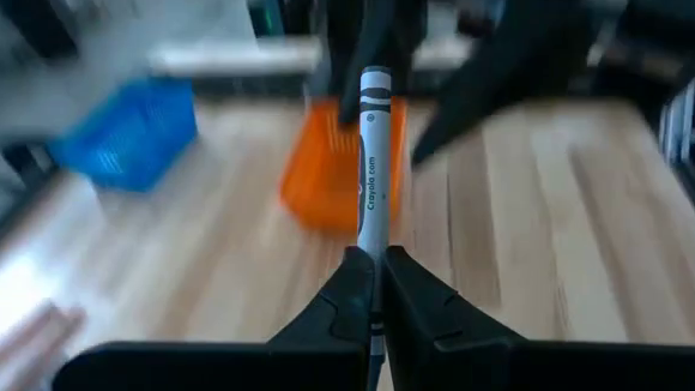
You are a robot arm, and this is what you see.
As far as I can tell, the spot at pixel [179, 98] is 522 millimetres from the camera.
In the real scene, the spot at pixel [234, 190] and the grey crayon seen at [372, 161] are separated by 377 millimetres, point to point.
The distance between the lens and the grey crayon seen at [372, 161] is 104 millimetres.
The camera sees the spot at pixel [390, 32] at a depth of 176 millimetres.
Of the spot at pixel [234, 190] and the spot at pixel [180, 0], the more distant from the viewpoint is the spot at pixel [180, 0].
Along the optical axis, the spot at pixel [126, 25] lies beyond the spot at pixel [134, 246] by 2826 millimetres.
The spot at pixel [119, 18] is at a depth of 3361 millimetres.
